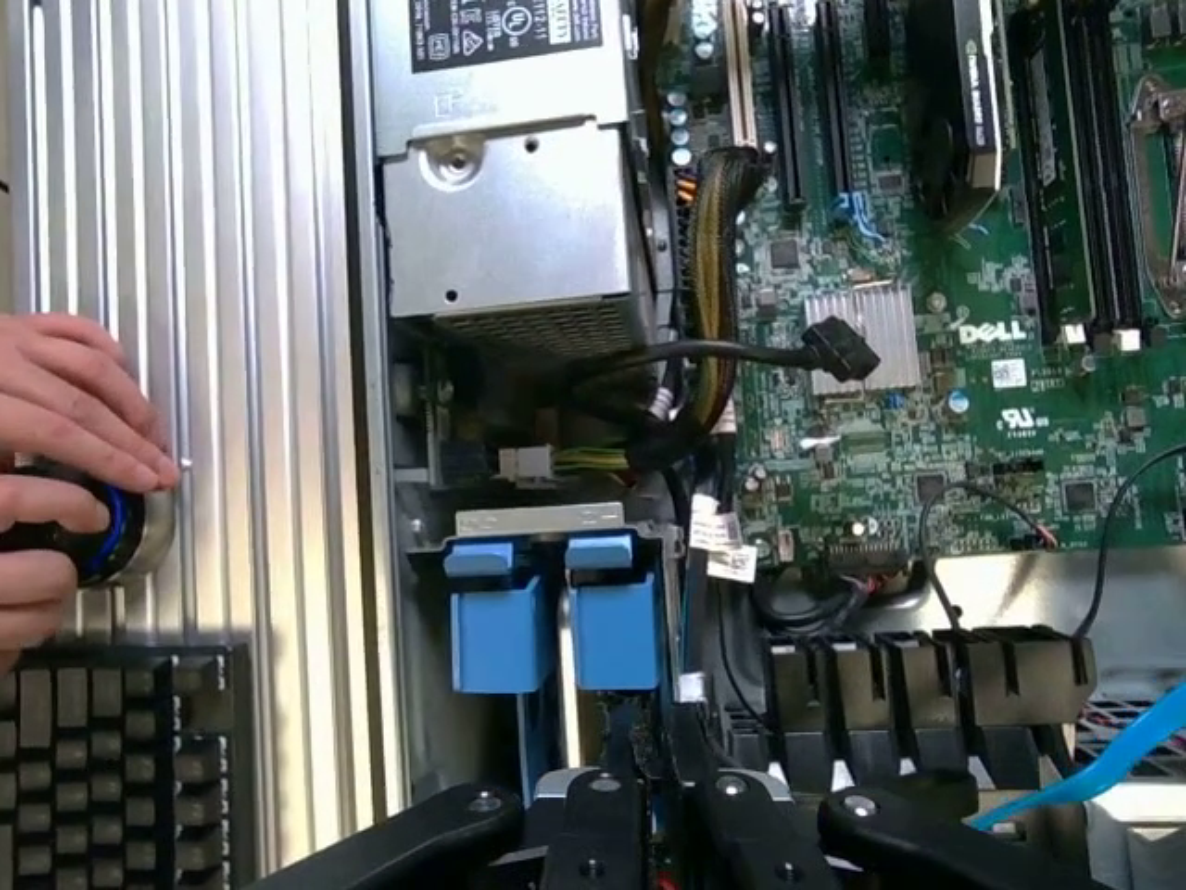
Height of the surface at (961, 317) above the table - 1.6 centimeters.
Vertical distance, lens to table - 34.3 centimeters.
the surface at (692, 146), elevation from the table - 2.1 centimeters.
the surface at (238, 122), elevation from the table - 0.0 centimeters.
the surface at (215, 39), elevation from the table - 0.0 centimeters.
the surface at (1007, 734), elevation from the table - 9.2 centimeters.
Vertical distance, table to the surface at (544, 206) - 16.6 centimeters.
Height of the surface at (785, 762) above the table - 9.6 centimeters.
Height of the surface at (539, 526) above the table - 15.7 centimeters.
